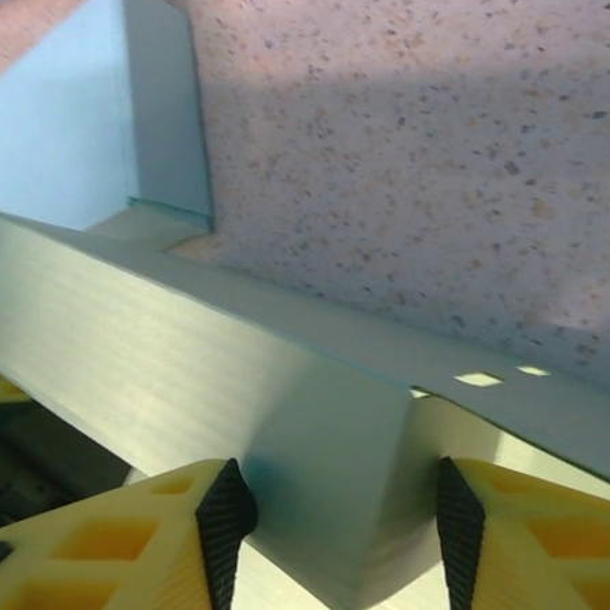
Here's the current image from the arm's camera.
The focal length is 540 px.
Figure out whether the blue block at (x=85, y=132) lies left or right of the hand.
left
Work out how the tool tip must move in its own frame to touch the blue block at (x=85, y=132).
left 107 millimeters, up 30 millimeters, forward 165 millimeters
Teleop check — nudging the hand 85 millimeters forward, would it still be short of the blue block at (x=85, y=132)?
yes
